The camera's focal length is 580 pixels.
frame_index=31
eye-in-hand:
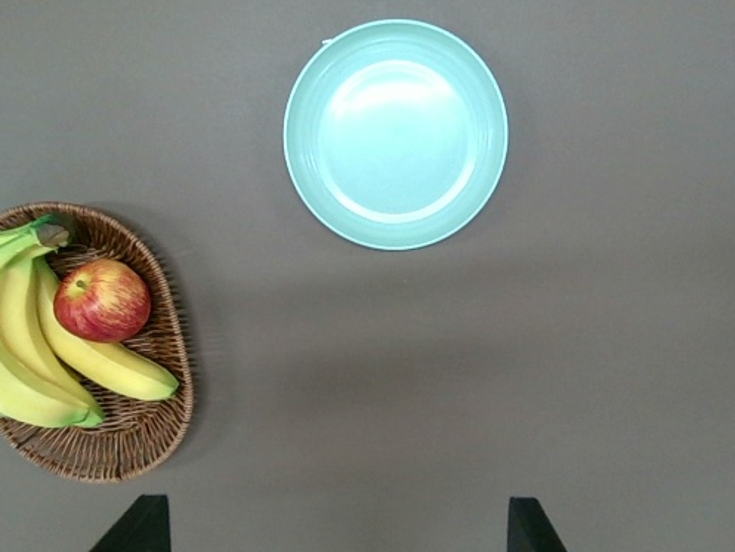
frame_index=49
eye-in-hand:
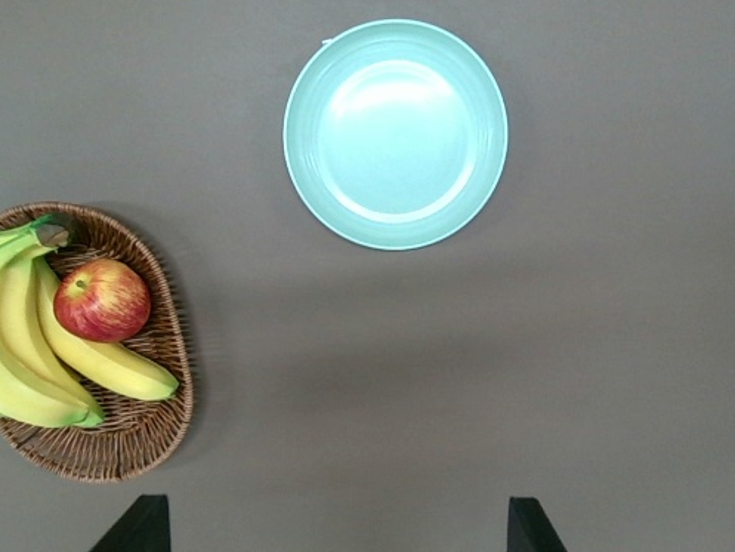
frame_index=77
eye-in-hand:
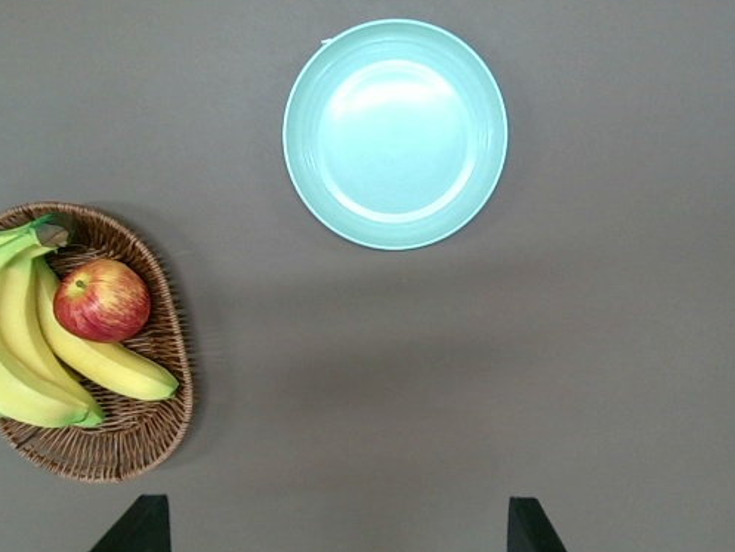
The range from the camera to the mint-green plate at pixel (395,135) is 52.6 cm.
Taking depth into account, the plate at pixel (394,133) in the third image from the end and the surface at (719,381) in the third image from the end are 41.4 cm apart.
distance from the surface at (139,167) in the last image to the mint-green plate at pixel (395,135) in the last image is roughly 23.9 cm
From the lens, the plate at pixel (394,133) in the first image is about 52.6 cm away.
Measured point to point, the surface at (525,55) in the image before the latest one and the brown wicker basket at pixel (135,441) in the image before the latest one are 53.1 cm apart.
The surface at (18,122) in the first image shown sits 53.0 cm from the camera.
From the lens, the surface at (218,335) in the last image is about 56.9 cm away.
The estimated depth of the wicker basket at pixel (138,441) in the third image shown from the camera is 58.0 cm.
